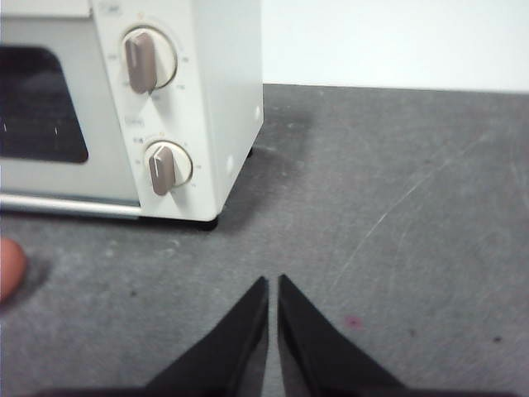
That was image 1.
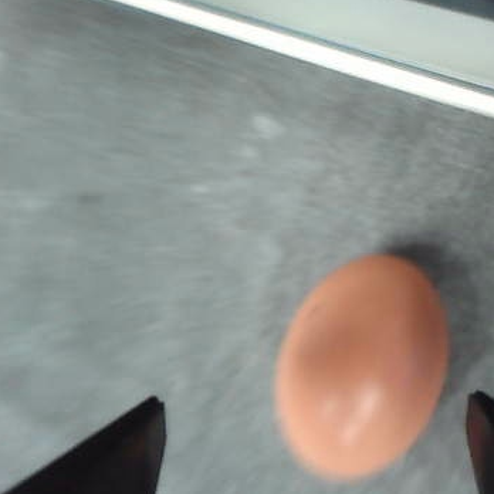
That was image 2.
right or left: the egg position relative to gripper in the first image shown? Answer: Left.
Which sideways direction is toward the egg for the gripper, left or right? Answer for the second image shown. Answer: Right.
